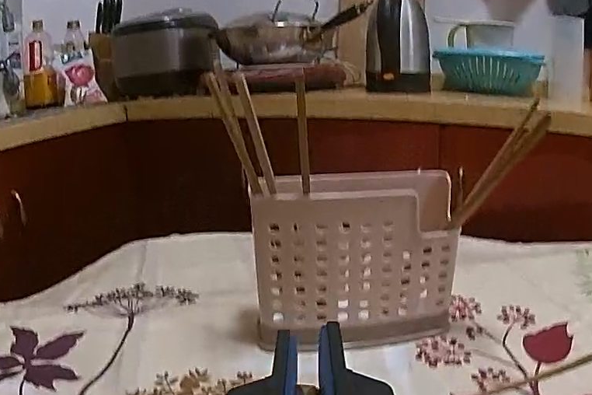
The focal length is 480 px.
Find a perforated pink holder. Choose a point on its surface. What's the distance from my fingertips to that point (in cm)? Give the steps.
Where the fingertips would meet: at (304, 349), depth ≈ 13.1 cm
Perforated pink holder: at (364, 253), depth ≈ 40.1 cm
Ahead = object depth − fingertip depth = 40.1 − 13.1 = 27.0 cm
Right of the fingertips ≈ 5.1 cm
Down from the fingertips ≈ -1.0 cm
Straight-line distance = √(ahead² + right² + down²) = √(27.0² + 5.1² + (-1.0)²) = 27.5 cm
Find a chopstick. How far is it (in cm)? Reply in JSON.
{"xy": [252, 120], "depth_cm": 34.1}
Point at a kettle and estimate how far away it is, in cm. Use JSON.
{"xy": [399, 50], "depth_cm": 94.5}
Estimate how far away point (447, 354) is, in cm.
40.8
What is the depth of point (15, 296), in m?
0.78
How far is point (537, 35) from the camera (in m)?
1.17
